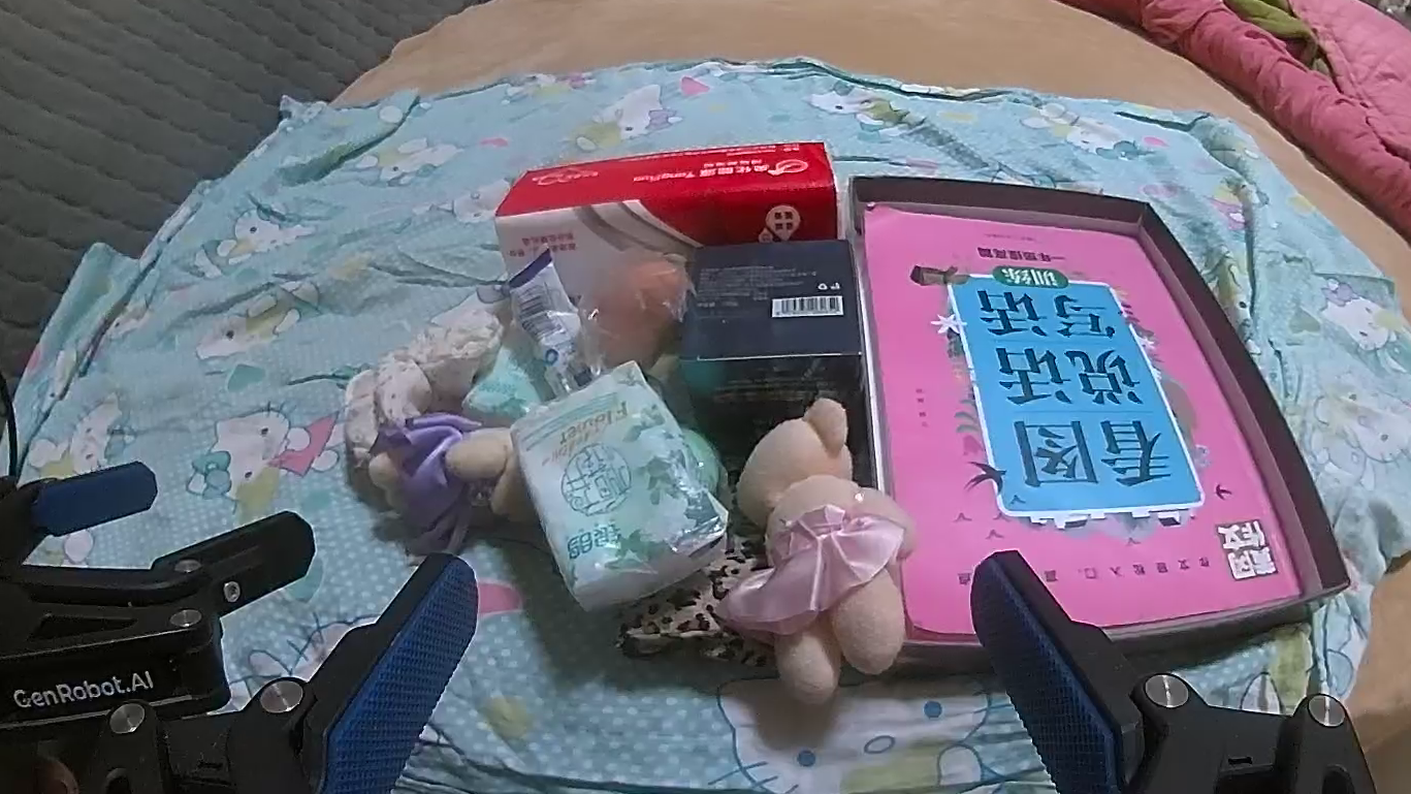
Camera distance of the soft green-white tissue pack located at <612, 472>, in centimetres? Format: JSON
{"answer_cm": 21.0}

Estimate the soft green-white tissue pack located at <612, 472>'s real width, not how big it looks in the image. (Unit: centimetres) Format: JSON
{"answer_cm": 5.5}

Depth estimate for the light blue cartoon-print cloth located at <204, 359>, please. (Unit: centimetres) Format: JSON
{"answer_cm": 36.2}

